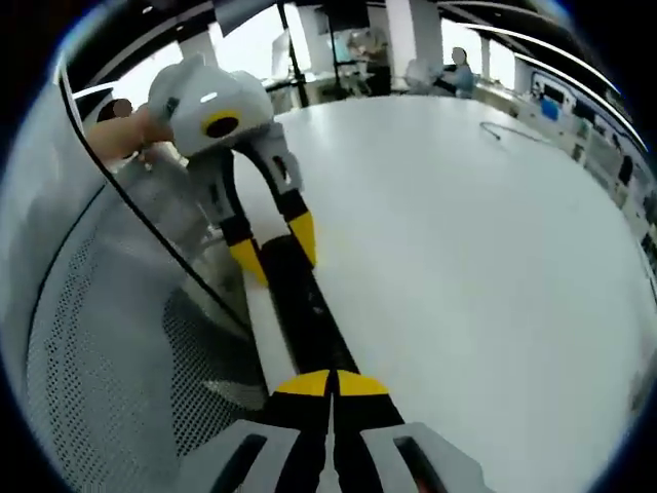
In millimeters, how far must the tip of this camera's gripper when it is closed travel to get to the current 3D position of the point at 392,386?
44

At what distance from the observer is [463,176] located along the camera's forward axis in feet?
0.85

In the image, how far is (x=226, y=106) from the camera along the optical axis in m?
0.09

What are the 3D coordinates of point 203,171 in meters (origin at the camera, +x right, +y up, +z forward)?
(-0.104, 0.078, 0.145)

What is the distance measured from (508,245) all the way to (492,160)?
0.757ft

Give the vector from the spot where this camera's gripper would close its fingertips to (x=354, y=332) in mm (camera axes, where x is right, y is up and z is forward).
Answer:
(8, 5, 31)

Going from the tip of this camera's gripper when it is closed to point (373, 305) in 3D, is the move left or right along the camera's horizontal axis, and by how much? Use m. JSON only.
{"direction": "right", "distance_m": 0.024}

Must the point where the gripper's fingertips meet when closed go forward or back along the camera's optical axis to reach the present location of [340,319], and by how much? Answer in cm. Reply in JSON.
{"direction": "forward", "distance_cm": 3.8}

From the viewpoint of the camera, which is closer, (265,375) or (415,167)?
(265,375)

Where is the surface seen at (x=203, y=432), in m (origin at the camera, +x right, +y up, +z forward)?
(-0.103, -0.137, 0.115)

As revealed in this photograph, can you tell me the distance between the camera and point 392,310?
6.47 inches

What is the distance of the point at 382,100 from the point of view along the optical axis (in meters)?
0.58

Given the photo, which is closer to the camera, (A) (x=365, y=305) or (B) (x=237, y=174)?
(A) (x=365, y=305)

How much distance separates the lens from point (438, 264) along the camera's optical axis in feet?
0.60

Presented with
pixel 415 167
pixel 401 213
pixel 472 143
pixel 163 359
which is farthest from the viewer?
pixel 472 143

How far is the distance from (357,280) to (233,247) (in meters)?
0.11

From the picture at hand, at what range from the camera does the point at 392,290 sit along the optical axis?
175 millimetres

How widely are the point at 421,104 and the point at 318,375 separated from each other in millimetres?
813

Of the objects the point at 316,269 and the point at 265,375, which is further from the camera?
the point at 316,269

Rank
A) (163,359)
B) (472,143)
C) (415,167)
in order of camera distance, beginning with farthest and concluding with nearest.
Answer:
(472,143) → (415,167) → (163,359)

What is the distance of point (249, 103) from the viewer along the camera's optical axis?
0.334 feet

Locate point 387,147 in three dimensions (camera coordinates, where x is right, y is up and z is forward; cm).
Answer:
(10.1, 20.5, 32.8)

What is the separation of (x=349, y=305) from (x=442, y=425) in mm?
122

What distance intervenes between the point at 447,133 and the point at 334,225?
0.39 m

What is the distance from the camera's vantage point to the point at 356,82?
1523 millimetres

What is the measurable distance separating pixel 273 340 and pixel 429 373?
12.1cm

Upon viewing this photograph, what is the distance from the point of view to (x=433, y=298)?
0.16m
